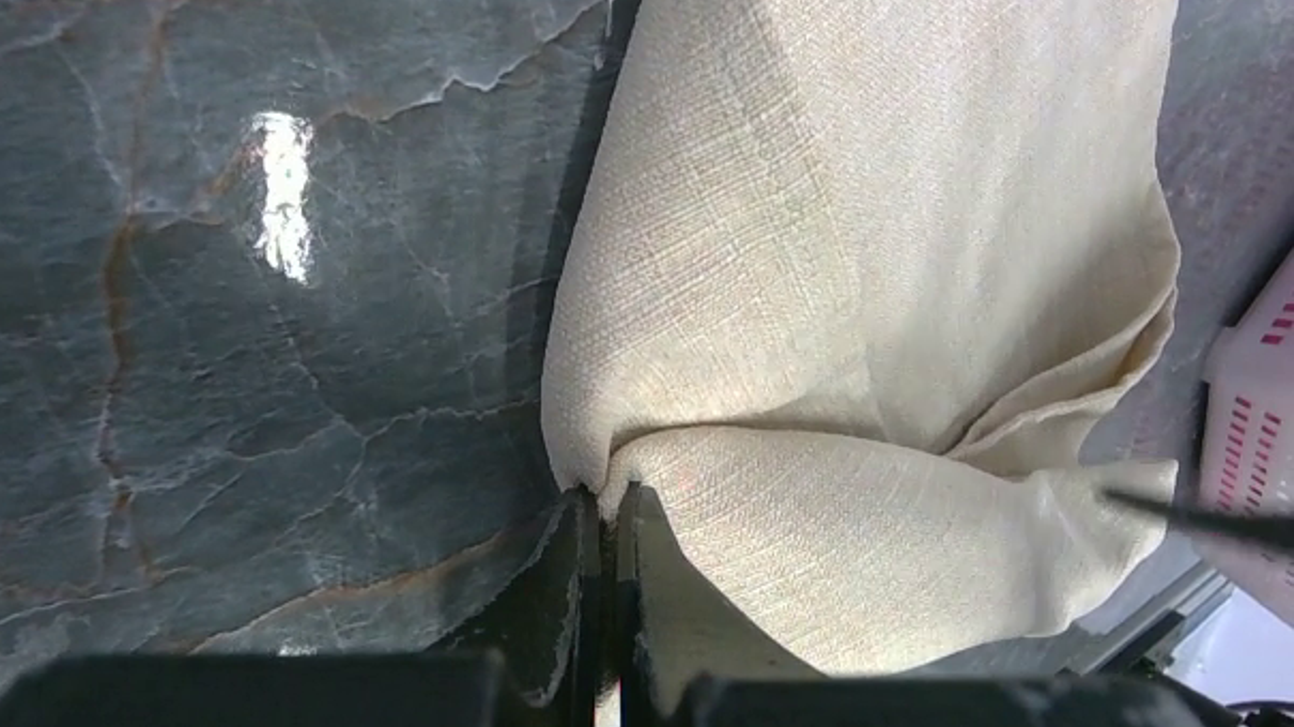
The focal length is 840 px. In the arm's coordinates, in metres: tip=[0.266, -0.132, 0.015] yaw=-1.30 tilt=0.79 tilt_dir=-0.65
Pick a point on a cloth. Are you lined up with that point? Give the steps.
Cloth: pixel (873, 261)
Going straight down, the gripper lands at: (583, 488)
Error right in the image ~ 0.078 m
Error up in the image ~ 0.030 m
Image right, in the arm's axes = (cos(yaw), sin(yaw)) = (cos(-1.30), sin(-1.30)) = (0.267, -0.964)
Image up, in the arm's axes = (-sin(yaw), cos(yaw)) = (0.964, 0.267)
Move = error right * image right + error up * image up = 0.078 * (0.267, -0.964) + 0.030 * (0.964, 0.267) = (0.050, -0.067) m
Goal = tip + move = (0.266, -0.132) + (0.050, -0.067) = (0.316, -0.199) m
Distance to move = sqrt(0.050**2 + (-0.067)**2) = 0.084 m
Lined up (within 0.02 m)? 0.084 >= 0.02, so no
